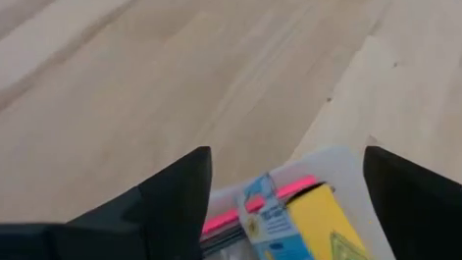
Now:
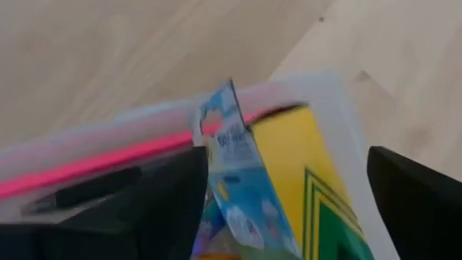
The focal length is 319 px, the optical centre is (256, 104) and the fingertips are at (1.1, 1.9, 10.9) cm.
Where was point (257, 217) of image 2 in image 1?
out of view
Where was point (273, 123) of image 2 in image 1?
[303, 200]
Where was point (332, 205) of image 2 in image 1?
out of view
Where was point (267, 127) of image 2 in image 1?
[299, 204]
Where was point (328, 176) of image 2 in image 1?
[349, 237]
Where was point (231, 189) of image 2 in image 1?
[276, 255]
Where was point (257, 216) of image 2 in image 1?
out of view
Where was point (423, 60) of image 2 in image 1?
[423, 119]
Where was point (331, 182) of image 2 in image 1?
[353, 242]
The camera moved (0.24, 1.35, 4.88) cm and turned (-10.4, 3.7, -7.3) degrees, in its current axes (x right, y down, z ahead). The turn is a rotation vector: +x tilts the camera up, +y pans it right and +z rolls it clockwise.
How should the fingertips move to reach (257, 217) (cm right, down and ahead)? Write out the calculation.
Match in image 1: out of view, so can't triangulate
Depth by eye: about 11.5 cm
Right of the camera = (x - centre x) * depth / focal length = (257 - 256) * 11.5 / 319 = 0.0 cm
Down from the camera = (y - centre y) * depth / focal length = (217 - 104) * 11.5 / 319 = 4.1 cm
From the fingertips = (right, down, depth) - fingertips = (0.0, 4.1, 11.5) - (1.1, 1.9, 10.9) = (-1.1, 2.2, 0.6) cm
Between the fingers? no
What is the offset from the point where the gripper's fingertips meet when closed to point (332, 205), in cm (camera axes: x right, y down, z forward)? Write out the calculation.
Match in image 1: out of view, so can't triangulate
Depth by eye: about 10.7 cm
Right of the camera = (x - centre x) * depth / focal length = (332 - 256) * 10.7 / 319 = 2.5 cm
Down from the camera = (y - centre y) * depth / focal length = (205 - 104) * 10.7 / 319 = 3.4 cm
From the fingertips = (right, down, depth) - fingertips = (2.5, 3.4, 10.7) - (1.1, 1.9, 10.9) = (1.4, 1.5, -0.2) cm
Between the fingers? maybe
